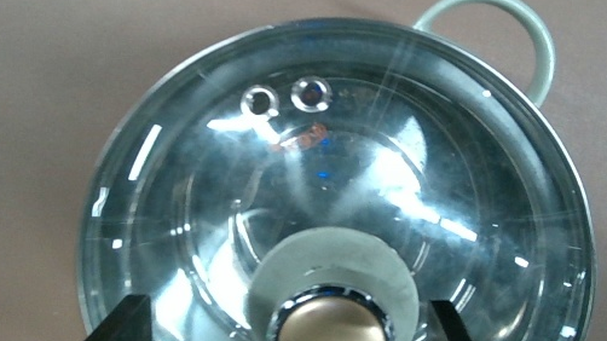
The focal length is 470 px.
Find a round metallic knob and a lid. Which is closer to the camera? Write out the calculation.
Round metallic knob: at (333, 337), depth ≈ 15.7 cm
Lid: at (489, 190), depth ≈ 22.2 cm
Depths: 15.7 < 22.2
Answer: round metallic knob
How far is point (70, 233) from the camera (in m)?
0.355
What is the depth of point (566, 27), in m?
0.329
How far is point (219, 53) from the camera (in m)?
0.201
